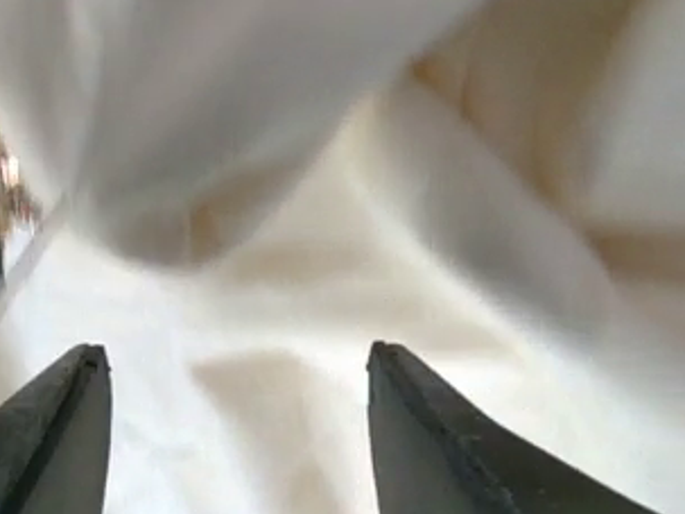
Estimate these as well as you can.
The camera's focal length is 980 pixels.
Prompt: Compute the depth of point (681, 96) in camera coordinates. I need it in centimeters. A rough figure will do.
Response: 15 centimeters

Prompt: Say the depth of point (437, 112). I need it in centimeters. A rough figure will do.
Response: 15 centimeters

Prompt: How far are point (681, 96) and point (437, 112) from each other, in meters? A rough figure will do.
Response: 0.03 meters

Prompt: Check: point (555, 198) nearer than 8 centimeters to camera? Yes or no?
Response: no

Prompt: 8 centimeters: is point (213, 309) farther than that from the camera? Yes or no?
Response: yes

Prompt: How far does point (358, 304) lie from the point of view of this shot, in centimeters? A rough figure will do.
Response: 19 centimeters

